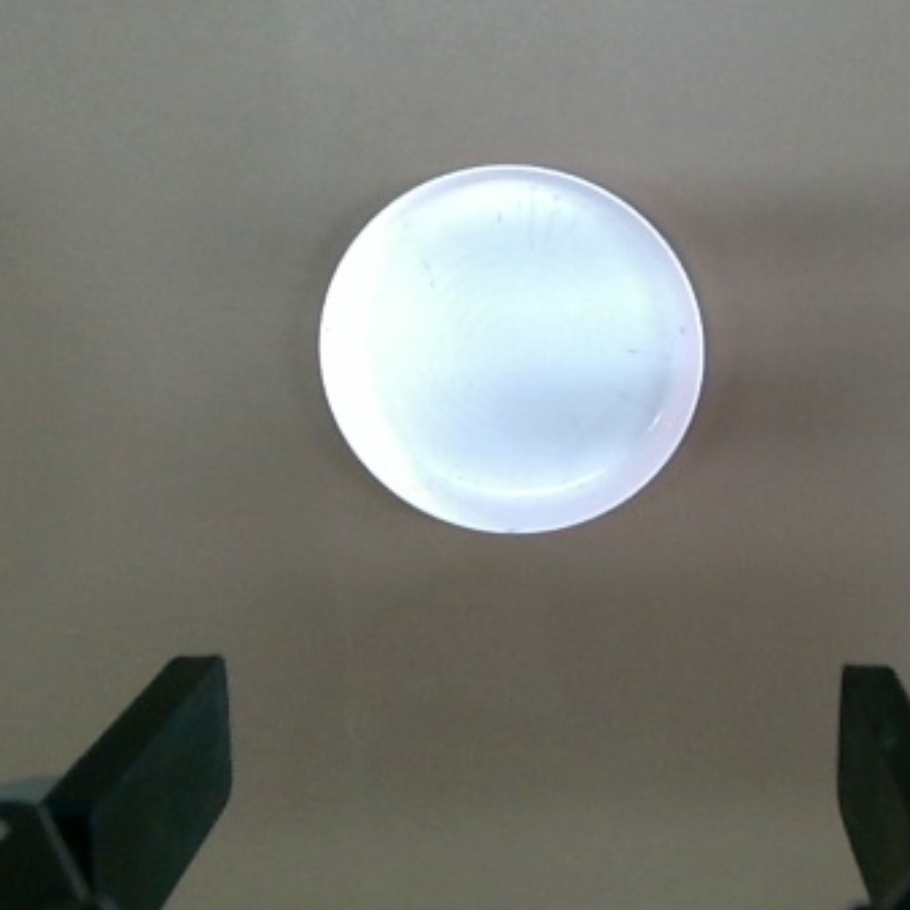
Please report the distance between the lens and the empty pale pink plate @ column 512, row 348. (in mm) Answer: 514mm
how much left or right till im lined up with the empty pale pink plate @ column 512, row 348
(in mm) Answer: Left 35mm
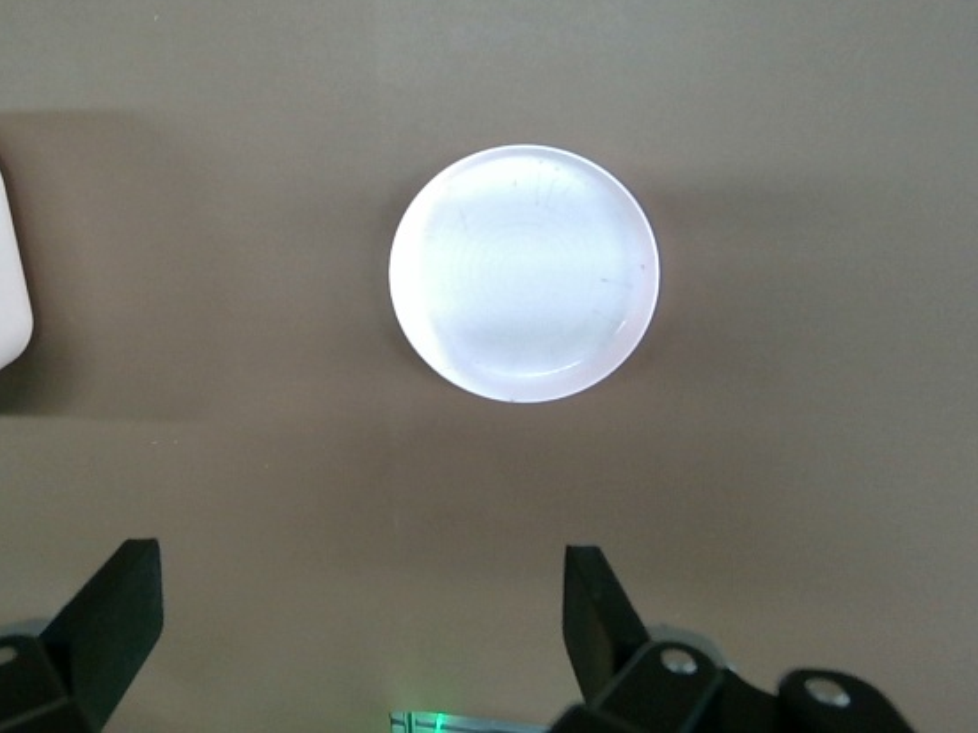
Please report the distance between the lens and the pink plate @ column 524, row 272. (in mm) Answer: 486mm
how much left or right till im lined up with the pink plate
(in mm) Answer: Right 92mm
